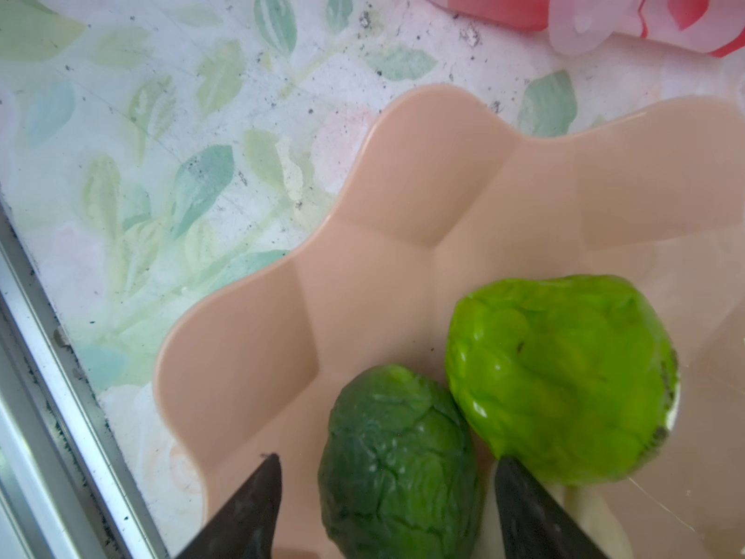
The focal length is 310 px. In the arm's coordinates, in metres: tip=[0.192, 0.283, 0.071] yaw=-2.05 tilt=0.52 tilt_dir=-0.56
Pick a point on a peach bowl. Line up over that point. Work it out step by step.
Peach bowl: at (468, 202)
Where the gripper would land: (386, 476)
Offset right in the image ≈ 0.033 m
Offset up in the image ≈ 0.086 m
Image right, in the arm's axes = (cos(yaw), sin(yaw)) = (cos(-2.05), sin(-2.05)) = (-0.461, -0.887)
Image up, in the arm's axes = (-sin(yaw), cos(yaw)) = (0.887, -0.461)
Move = offset right * image right + offset up * image up = 0.033 * (-0.461, -0.887) + 0.086 * (0.887, -0.461) = (0.061, -0.069) m
New position = tip + move = (0.192, 0.283) + (0.061, -0.069) = (0.253, 0.214) m
Distance to move = sqrt(0.061^2 + (-0.069)^2) = 0.092 m
Already lined up (within 0.02 m)? 0.092 >= 0.02, so no
